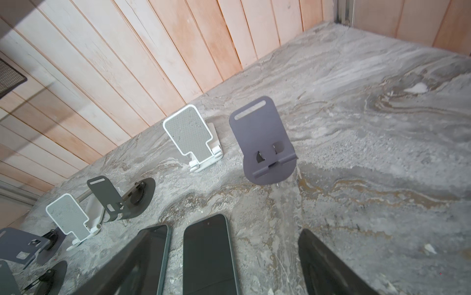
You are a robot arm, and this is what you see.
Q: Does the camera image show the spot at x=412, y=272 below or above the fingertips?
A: Below.
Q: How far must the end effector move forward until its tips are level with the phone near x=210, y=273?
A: 50 millimeters.
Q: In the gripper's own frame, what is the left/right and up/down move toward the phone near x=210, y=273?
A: Left 15 millimeters, down 132 millimeters.
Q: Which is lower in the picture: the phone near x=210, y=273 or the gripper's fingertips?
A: The phone near x=210, y=273.
